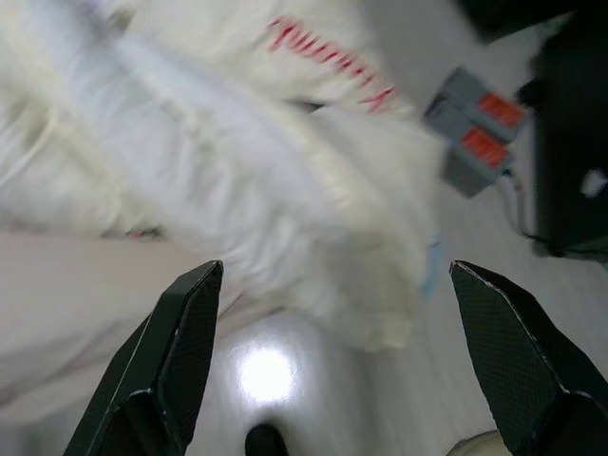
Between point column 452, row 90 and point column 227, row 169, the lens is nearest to point column 227, row 169.
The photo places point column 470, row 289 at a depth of ten centimetres.
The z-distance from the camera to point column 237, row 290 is thirty-seven centimetres.
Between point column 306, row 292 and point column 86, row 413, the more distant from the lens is point column 306, row 292.
